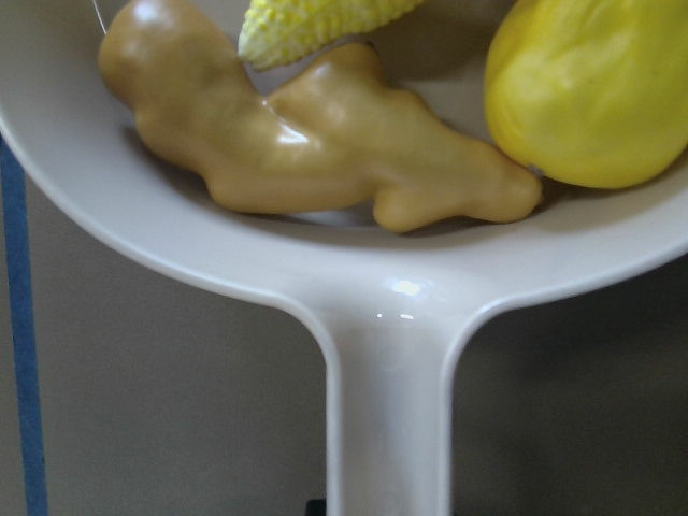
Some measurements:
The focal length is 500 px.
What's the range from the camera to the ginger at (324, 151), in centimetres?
about 13.7 centimetres
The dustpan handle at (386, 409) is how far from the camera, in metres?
about 0.117 metres
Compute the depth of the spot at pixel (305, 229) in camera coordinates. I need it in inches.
about 6.1 inches
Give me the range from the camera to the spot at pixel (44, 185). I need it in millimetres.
about 119 millimetres
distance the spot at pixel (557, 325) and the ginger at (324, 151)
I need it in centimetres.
about 10.3 centimetres
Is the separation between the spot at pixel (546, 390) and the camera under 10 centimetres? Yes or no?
no
